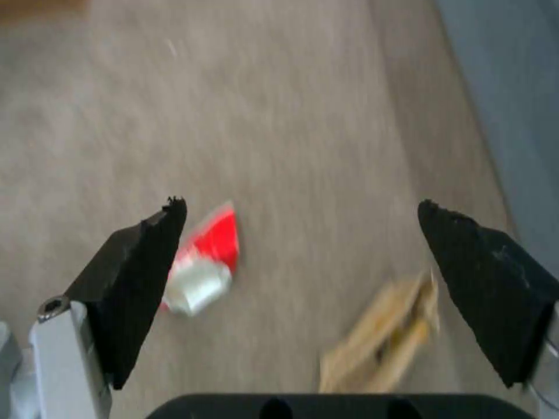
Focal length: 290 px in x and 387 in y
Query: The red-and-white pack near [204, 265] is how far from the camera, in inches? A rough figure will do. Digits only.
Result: 16
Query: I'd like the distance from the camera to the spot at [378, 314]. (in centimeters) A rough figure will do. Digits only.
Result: 37
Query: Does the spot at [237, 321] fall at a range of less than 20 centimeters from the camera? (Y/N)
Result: N.
